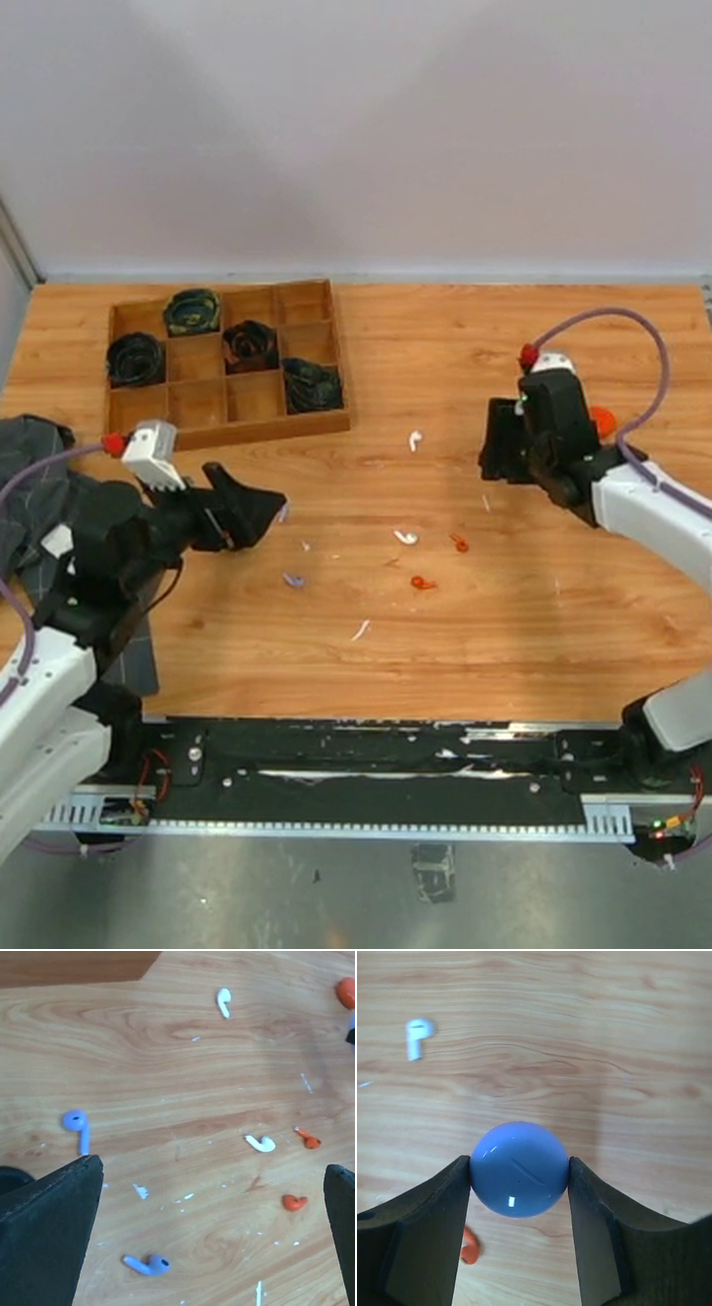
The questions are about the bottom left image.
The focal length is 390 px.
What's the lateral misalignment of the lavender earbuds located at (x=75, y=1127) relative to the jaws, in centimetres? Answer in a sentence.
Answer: The left/right displacement of the lavender earbuds located at (x=75, y=1127) relative to the tool tip is 9.7 cm to the left.
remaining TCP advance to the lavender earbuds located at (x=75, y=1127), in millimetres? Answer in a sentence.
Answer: The approach depth from the fingertips to the lavender earbuds located at (x=75, y=1127) is about 84 mm.
